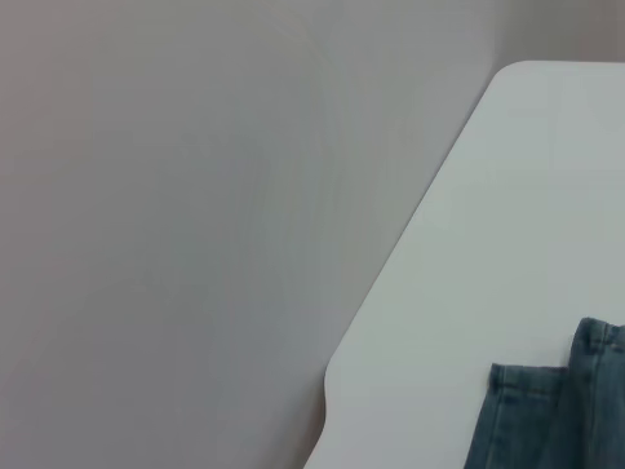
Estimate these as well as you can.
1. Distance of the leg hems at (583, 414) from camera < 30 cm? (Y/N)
N.
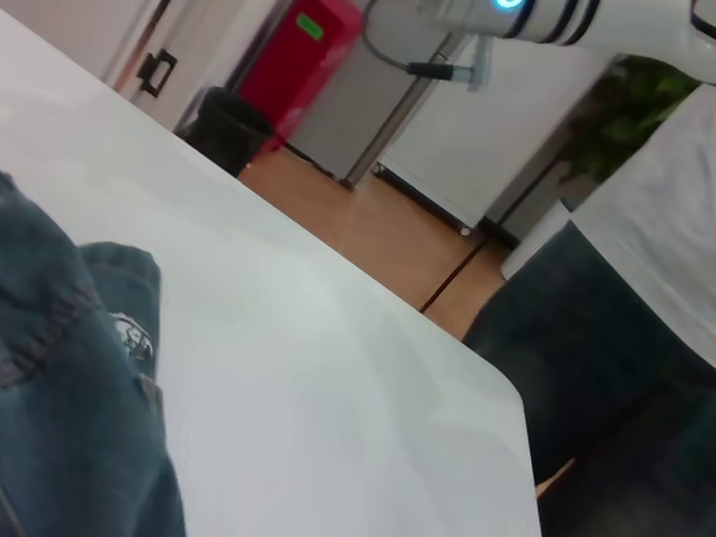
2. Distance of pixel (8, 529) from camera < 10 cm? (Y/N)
N.
